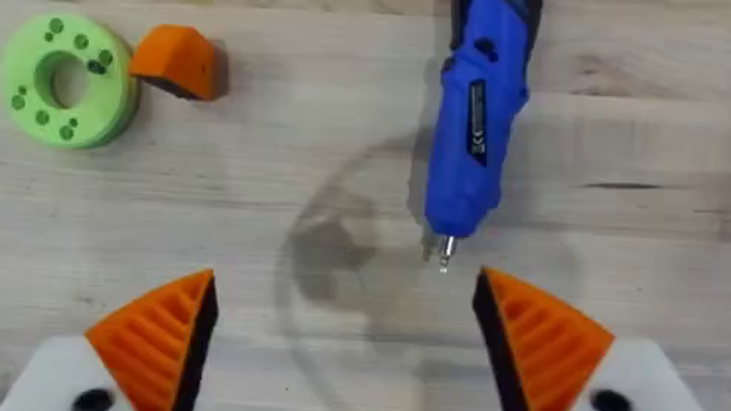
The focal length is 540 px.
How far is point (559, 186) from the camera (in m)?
0.37
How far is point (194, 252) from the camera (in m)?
0.39
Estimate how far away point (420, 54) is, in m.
0.36
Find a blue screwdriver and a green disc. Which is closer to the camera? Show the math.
Blue screwdriver: pixel (485, 95), depth: about 32.4 cm
Green disc: pixel (57, 39), depth: about 35.8 cm
Compare the depths: 32.4 < 35.8
Closer to the camera: blue screwdriver
